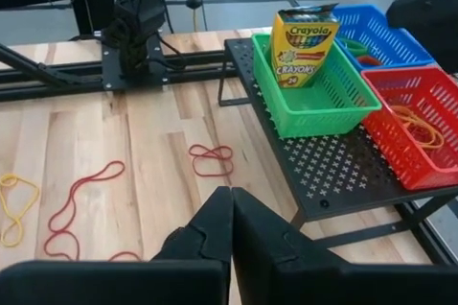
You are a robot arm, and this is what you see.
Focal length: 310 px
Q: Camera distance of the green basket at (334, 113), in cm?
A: 32.6 cm
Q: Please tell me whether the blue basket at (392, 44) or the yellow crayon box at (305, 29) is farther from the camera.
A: the blue basket
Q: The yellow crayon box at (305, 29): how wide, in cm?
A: 7.5 cm
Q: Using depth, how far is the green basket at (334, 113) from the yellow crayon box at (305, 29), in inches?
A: 4.3 in
